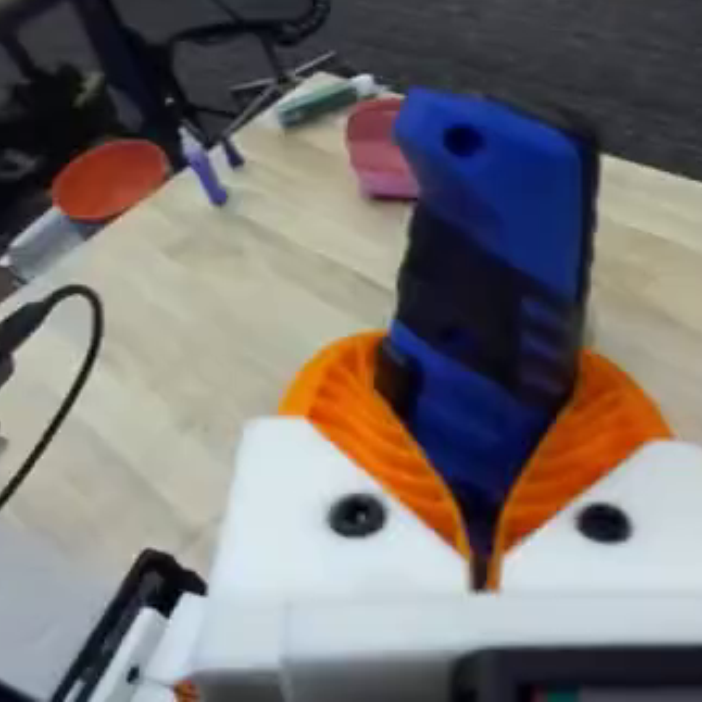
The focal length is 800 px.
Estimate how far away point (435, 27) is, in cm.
315.8
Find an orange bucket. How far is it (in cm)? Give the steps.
Position in the image: (116, 172)
Endpoints: (63, 209), (157, 147)
Size in pixels = sqrt((157 - 63)**2 + (209 - 147)**2) = 113 px
Actual size ~ 14.5 cm
Distance = focal length * actual size / size in pixels = 800 * 14.5 / 113 = 102.7 cm
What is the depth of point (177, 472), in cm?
67.3
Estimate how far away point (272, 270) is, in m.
0.84
